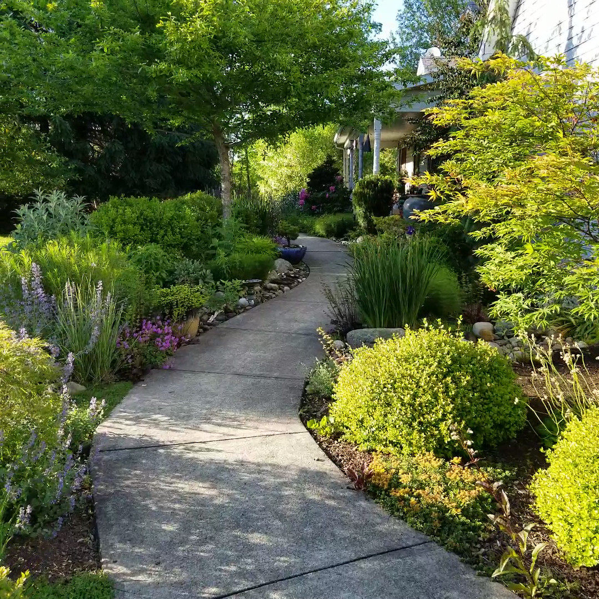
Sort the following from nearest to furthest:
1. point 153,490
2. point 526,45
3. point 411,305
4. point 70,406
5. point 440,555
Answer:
point 440,555 → point 153,490 → point 70,406 → point 411,305 → point 526,45

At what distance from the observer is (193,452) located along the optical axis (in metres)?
3.34

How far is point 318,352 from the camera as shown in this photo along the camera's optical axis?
17.8 ft

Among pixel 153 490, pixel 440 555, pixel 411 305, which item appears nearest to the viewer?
pixel 440 555

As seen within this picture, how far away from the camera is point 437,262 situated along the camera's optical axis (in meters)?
6.14

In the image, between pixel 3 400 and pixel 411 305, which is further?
pixel 411 305

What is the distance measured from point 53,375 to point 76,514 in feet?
2.50

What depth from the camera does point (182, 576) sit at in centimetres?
226

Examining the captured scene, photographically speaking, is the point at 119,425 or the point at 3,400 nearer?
the point at 3,400

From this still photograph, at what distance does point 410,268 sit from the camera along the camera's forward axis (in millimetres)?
5160

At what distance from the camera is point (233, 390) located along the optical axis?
443 cm

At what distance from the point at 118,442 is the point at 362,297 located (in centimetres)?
291

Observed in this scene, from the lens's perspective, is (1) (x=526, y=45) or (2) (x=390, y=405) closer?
(2) (x=390, y=405)

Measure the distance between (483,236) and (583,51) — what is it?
9.96ft

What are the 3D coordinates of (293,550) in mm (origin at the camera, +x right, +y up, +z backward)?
(-29, -1202, -2439)

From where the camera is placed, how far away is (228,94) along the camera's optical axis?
8432 millimetres

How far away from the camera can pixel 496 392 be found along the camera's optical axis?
132 inches

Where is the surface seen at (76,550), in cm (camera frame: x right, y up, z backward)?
(-107, -121, -245)

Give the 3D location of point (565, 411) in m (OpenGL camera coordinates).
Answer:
(1.82, -0.77, -3.49)

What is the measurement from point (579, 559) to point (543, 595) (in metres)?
0.24

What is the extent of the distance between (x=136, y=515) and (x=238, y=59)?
7.27 metres

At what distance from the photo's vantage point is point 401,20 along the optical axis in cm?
3607

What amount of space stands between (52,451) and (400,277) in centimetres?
355
